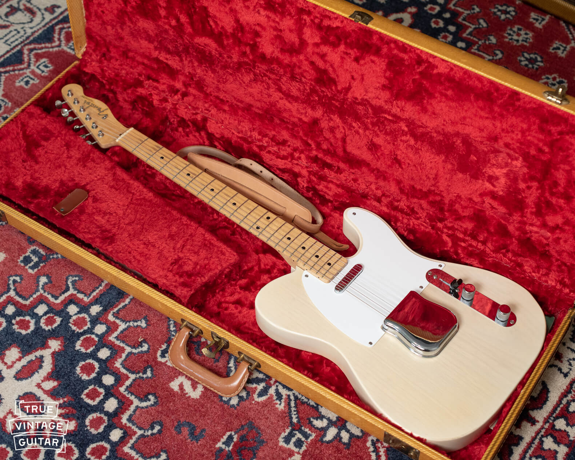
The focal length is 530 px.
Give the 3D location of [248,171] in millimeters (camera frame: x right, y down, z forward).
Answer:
(-112, -170, 1535)

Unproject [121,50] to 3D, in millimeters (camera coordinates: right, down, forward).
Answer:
(-482, -523, 1545)

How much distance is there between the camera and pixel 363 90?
124 cm

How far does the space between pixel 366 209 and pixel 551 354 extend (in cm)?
57

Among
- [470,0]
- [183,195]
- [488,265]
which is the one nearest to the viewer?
[488,265]

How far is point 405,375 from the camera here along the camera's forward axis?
46.4 inches

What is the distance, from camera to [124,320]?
1456 mm

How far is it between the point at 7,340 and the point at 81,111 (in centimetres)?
67

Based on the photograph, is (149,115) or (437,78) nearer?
(437,78)

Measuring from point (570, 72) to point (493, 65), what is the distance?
1029 mm

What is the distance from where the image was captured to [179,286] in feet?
4.41

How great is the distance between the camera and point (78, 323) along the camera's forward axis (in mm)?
1445

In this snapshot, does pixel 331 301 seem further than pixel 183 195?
No

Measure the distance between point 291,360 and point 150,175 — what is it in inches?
28.0

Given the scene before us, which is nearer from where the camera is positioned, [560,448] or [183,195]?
[560,448]

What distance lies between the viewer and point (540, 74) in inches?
75.6

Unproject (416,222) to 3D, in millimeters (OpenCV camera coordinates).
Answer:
(338, -20, 1394)

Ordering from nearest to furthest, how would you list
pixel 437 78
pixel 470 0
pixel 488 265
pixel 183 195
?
pixel 437 78
pixel 488 265
pixel 183 195
pixel 470 0

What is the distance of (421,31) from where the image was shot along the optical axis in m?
2.03

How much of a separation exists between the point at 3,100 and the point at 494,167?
5.27 ft

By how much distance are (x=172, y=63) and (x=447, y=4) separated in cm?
121

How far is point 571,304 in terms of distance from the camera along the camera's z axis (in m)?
1.26

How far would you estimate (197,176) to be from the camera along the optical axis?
1.47 meters
